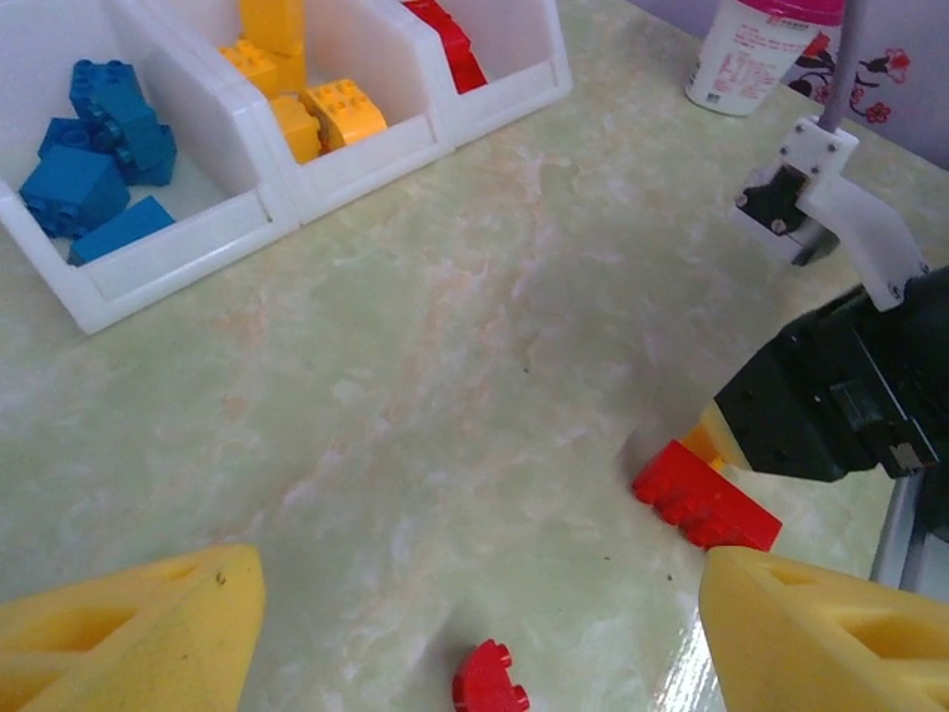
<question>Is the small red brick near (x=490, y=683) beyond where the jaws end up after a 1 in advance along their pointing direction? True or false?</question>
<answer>true</answer>
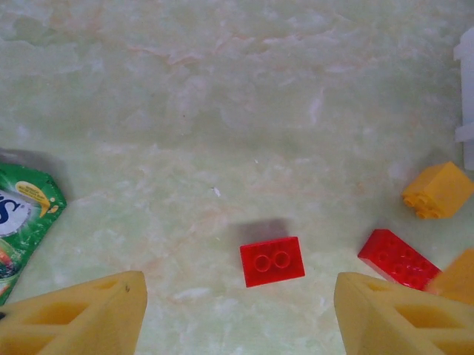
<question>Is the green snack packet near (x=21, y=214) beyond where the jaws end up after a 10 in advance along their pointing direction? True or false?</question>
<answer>false</answer>
